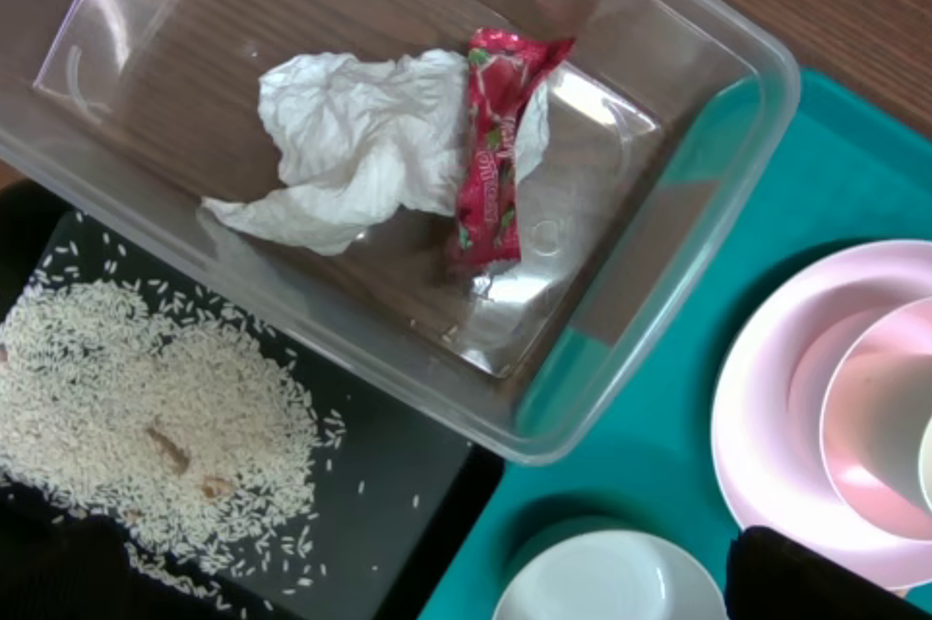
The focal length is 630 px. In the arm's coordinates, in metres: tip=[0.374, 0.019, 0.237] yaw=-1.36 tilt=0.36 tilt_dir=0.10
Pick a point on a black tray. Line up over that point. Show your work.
Black tray: pixel (403, 454)
Where the gripper would land: (412, 375)
Offset right in the image ≈ -0.004 m
Offset up in the image ≈ -0.060 m
Image right, in the arm's axes = (cos(yaw), sin(yaw)) = (cos(-1.36), sin(-1.36)) = (0.209, -0.978)
Image up, in the arm's axes = (-sin(yaw), cos(yaw)) = (0.978, 0.209)
Move = offset right · image right + offset up · image up = -0.004 · (0.209, -0.978) + (-0.060) · (0.978, 0.209) = (-0.060, -0.009) m
New position = tip + move = (0.374, 0.019) + (-0.060, -0.009) = (0.314, 0.010) m
Distance to move = √((-0.060)² + (-0.009)²) = 0.061 m
Already lined up (within 0.02 m)? 0.061 ≥ 0.02, so no
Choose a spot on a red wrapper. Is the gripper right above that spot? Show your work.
Red wrapper: pixel (512, 62)
Where the gripper would land: (412, 375)
Offset right in the image ≈ 0.048 m
Offset up in the image ≈ 0.138 m
Image right, in the arm's axes = (cos(yaw), sin(yaw)) = (cos(-1.36), sin(-1.36)) = (0.209, -0.978)
Image up, in the arm's axes = (-sin(yaw), cos(yaw)) = (0.978, 0.209)
Move = offset right · image right + offset up · image up = 0.048 · (0.209, -0.978) + 0.138 · (0.978, 0.209) = (0.145, -0.018) m
New position = tip + move = (0.374, 0.019) + (0.145, -0.018) = (0.519, 0.001) m
Distance to move = √(0.145² + (-0.018)²) = 0.146 m
Lined up (within 0.02 m)? 0.146 ≥ 0.02, so no
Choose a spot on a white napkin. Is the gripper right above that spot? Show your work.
White napkin: pixel (365, 121)
Where the gripper would land: (412, 375)
Offset right in the image ≈ -0.021 m
Offset up in the image ≈ 0.108 m
Image right, in the arm's axes = (cos(yaw), sin(yaw)) = (cos(-1.36), sin(-1.36)) = (0.209, -0.978)
Image up, in the arm's axes = (-sin(yaw), cos(yaw)) = (0.978, 0.209)
Move = offset right · image right + offset up · image up = -0.021 · (0.209, -0.978) + 0.108 · (0.978, 0.209) = (0.101, 0.043) m
New position = tip + move = (0.374, 0.019) + (0.101, 0.043) = (0.475, 0.062) m
Distance to move = √(0.101² + 0.043²) = 0.110 m
Lined up (within 0.02 m)? 0.110 ≥ 0.02, so no
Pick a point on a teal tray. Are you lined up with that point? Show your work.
Teal tray: pixel (861, 183)
Where the gripper would land: (412, 375)
Offset right in the image ≈ 0.238 m
Offset up in the image ≈ 0.087 m
Image right, in the arm's axes = (cos(yaw), sin(yaw)) = (cos(-1.36), sin(-1.36)) = (0.209, -0.978)
Image up, in the arm's axes = (-sin(yaw), cos(yaw)) = (0.978, 0.209)
Move = offset right · image right + offset up · image up = 0.238 · (0.209, -0.978) + 0.087 · (0.978, 0.209) = (0.135, -0.215) m
New position = tip + move = (0.374, 0.019) + (0.135, -0.215) = (0.509, -0.196) m
Distance to move = √(0.135² + (-0.215)²) = 0.254 m
Lined up (within 0.02 m)? 0.254 ≥ 0.02, so no
